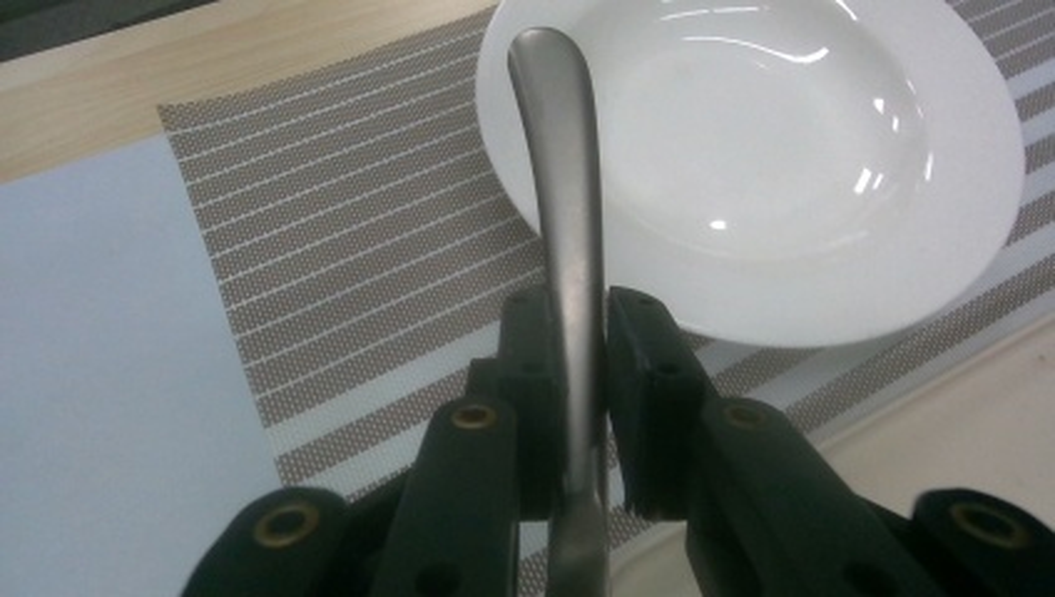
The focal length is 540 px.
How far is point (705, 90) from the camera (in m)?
0.24
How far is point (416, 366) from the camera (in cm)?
20.0
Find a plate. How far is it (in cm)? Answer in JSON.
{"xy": [812, 138], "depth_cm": 23.6}
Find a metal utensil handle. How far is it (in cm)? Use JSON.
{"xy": [548, 63], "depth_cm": 11.2}
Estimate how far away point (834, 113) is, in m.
0.24
